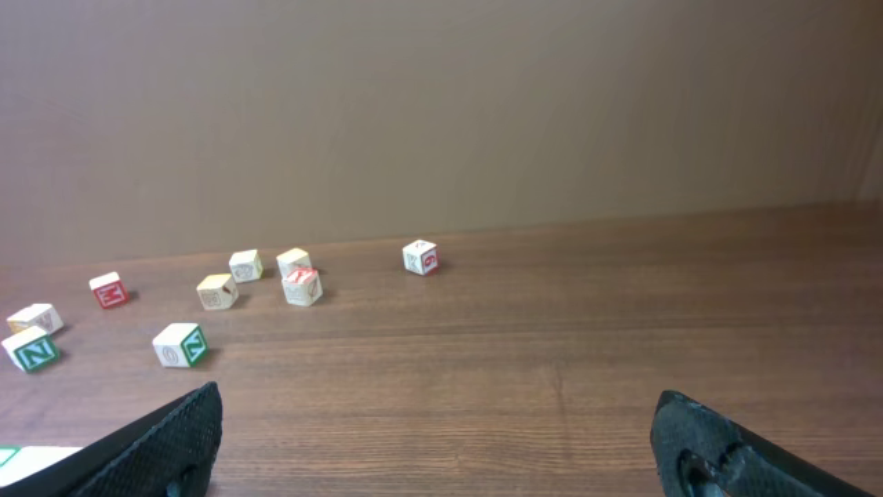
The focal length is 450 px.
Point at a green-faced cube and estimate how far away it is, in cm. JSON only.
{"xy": [180, 344], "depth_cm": 40.6}
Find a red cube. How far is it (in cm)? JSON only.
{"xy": [105, 285], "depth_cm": 53.9}
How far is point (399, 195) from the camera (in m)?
0.621
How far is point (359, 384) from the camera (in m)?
0.373
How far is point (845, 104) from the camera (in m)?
0.545
